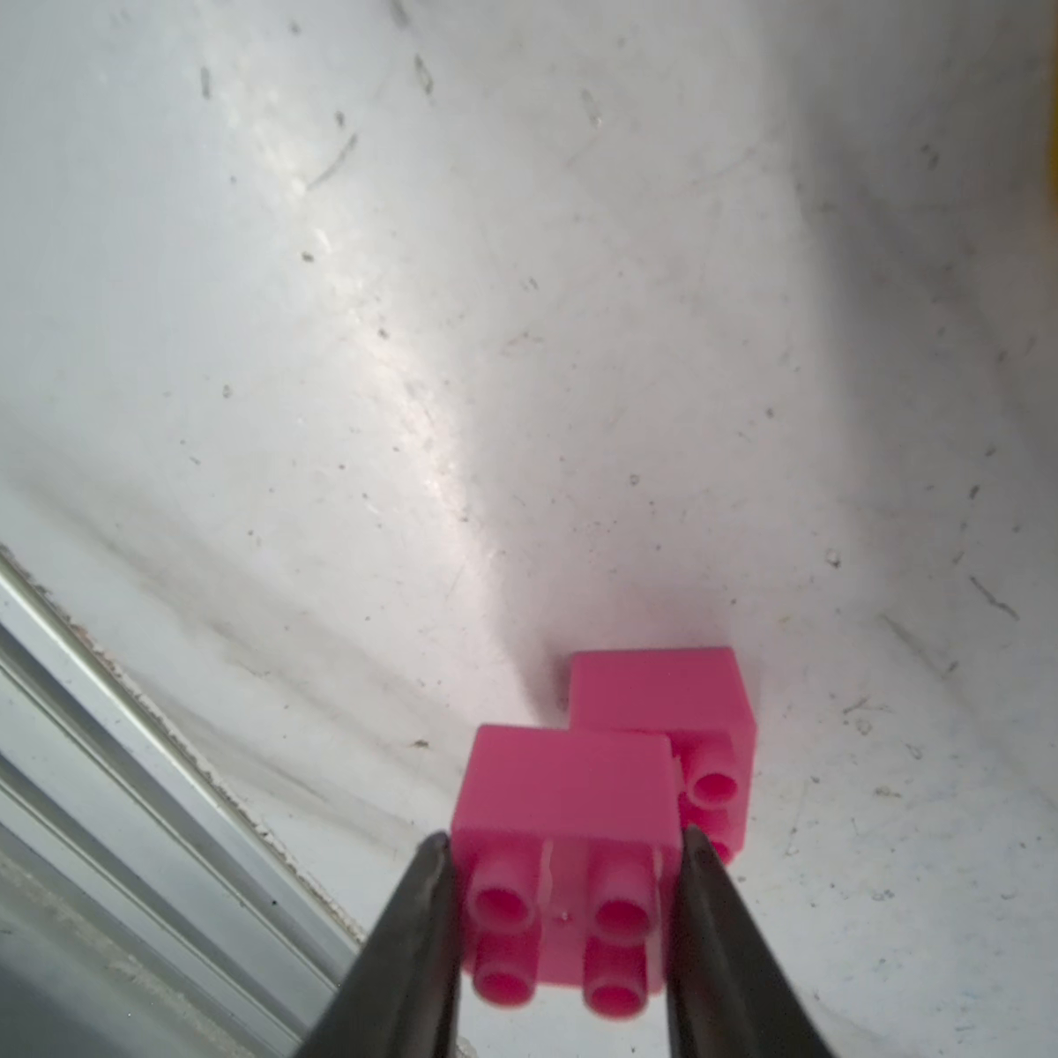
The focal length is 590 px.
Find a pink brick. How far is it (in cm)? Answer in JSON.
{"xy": [568, 831], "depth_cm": 7.5}
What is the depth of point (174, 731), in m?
0.126
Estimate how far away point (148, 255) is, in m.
0.084
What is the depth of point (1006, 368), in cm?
8.8
